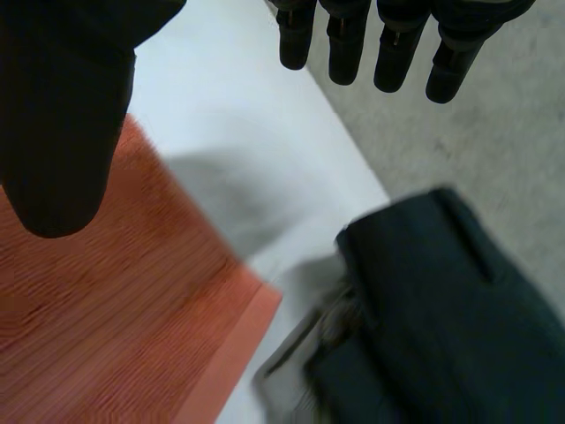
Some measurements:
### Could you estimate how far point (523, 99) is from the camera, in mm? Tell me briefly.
The z-distance from the camera to point (523, 99) is 461 millimetres.

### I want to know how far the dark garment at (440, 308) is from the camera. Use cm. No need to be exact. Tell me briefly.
The estimated depth of the dark garment at (440, 308) from the camera is 16 centimetres.

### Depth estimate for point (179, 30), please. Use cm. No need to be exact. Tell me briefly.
From where the picture was taken, point (179, 30) is about 31 centimetres away.

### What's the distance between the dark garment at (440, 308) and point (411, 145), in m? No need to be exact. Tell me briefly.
Measured point to point, the dark garment at (440, 308) and point (411, 145) are 0.43 metres apart.

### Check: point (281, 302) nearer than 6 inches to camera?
no

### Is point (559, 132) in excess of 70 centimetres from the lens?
no

